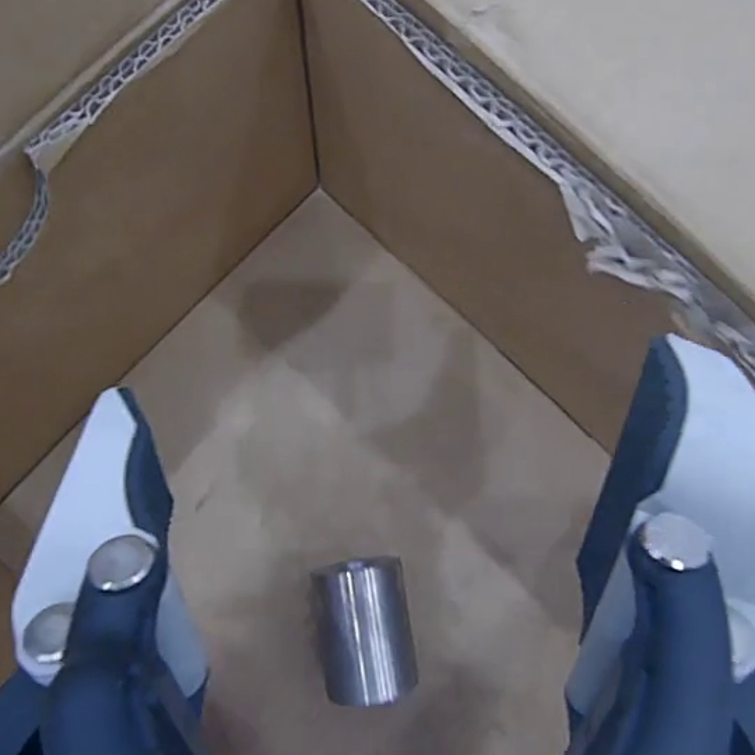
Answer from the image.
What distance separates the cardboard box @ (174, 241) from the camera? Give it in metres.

Around 0.24 m.

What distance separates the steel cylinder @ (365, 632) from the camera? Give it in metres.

Around 0.25 m.

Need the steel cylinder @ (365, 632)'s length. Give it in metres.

Around 0.05 m.

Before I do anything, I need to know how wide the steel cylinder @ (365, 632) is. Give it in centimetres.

Around 4 cm.

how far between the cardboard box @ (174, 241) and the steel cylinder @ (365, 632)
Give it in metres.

Around 0.16 m.

